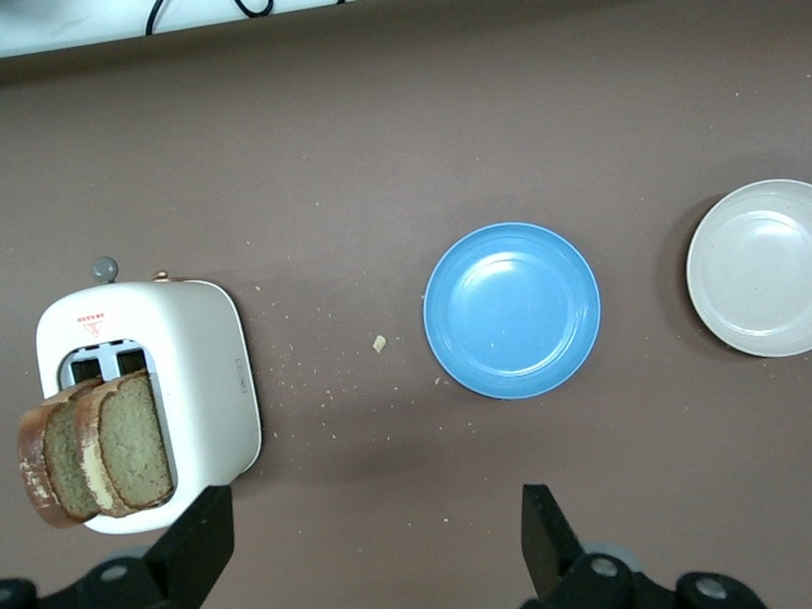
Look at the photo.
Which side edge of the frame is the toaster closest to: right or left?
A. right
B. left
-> B. left
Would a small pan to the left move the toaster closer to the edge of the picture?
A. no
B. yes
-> A. no
